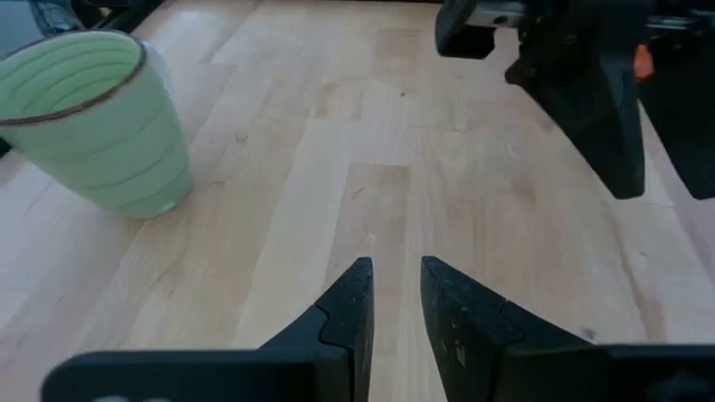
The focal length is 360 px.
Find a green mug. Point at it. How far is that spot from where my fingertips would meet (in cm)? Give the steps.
Where the fingertips would meet: at (393, 268), depth ≈ 11.0 cm
Green mug: at (91, 118), depth ≈ 18.1 cm
Ahead = object depth - fingertip depth = 18.1 - 11.0 = 7.1 cm
Right of the fingertips ≈ -14.7 cm
Down from the fingertips ≈ -6.3 cm
Total distance = √(ahead² + right² + down²) = √(7.1² + (-14.7)² + (-6.3)²) = 17.5 cm
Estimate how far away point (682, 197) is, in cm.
25.8
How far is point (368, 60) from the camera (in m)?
0.38
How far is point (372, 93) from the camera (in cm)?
34.4
